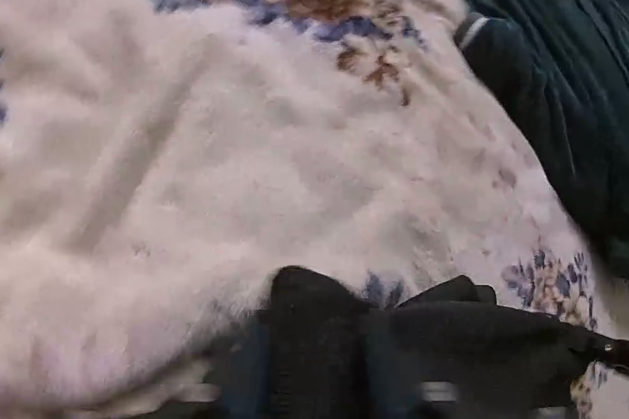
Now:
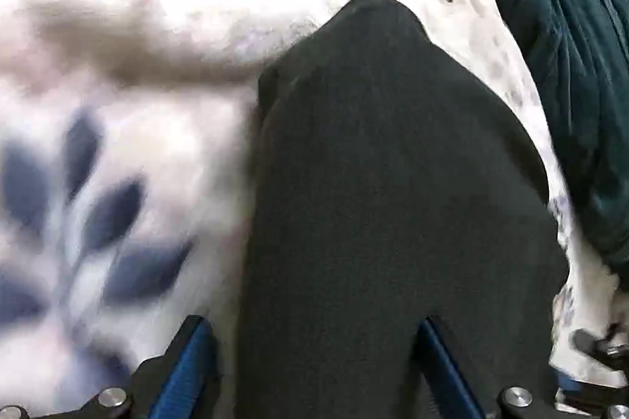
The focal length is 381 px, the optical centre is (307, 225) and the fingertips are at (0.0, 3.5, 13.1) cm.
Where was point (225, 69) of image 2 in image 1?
[135, 389]
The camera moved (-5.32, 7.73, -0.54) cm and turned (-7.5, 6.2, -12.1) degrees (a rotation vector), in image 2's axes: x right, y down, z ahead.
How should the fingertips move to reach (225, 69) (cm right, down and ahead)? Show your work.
Match in image 1: (135, 389)
Lens distortion: too large to triangulate
Estimated depth: about 11.7 cm
Right of the camera: about -2.7 cm
Down from the camera: about -5.2 cm
From the fingertips = (right, down, depth) - fingertips = (-2.7, -5.2, 11.7) - (0.0, 3.5, 13.1) = (-2.7, -8.7, -1.4) cm
Between the fingers? no
